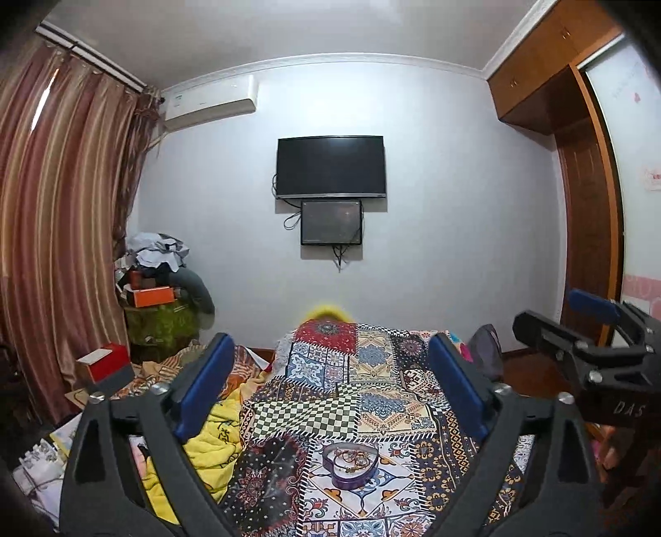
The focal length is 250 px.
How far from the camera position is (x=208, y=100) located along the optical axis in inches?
60.30

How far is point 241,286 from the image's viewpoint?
1.753 meters

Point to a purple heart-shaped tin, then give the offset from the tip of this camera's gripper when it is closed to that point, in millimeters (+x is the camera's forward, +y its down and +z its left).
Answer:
[351, 461], offset (217, 307, -36)

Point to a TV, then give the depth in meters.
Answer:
[331,167], 1.593 meters

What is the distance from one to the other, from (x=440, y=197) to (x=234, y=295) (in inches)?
64.87

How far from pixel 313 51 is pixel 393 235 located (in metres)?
1.662

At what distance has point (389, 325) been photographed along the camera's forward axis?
68.26 inches

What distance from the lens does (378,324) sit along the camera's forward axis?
1737 millimetres

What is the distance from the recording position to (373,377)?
2.618 ft

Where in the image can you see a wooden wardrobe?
(587, 248)

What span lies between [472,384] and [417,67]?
2.363 metres

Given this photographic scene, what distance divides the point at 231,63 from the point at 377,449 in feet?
8.334

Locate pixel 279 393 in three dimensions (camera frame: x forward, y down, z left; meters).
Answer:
(0.674, 0.375, 0.153)

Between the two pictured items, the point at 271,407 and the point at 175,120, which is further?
the point at 175,120

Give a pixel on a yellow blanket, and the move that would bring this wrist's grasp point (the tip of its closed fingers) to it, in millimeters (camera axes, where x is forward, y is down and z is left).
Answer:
[211, 438], offset (321, 376, 286)

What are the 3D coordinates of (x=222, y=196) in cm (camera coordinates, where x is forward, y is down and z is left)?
(171.0, -51.9, 80.7)

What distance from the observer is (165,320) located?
1341 mm

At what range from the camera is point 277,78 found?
1.618 metres

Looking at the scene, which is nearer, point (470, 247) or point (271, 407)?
point (271, 407)

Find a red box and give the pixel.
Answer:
(103, 364)

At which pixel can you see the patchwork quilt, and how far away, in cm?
(372, 393), 60.8 cm

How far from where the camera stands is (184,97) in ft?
5.057
